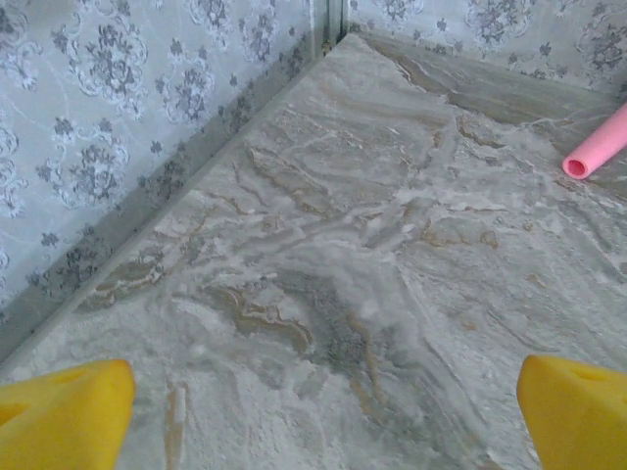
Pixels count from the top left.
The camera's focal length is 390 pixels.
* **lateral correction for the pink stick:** 23.8 cm to the right
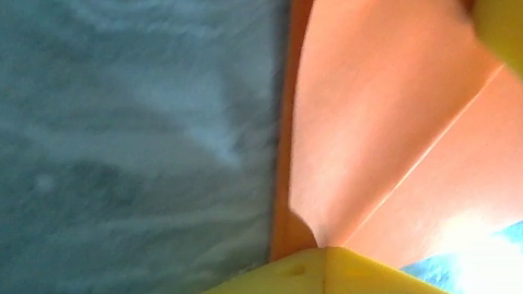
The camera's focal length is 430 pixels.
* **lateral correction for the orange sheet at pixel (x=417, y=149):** 2.0 cm to the right
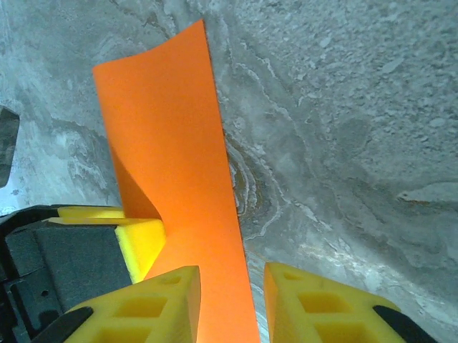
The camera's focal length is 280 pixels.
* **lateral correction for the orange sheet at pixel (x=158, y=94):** 4.2 cm to the left
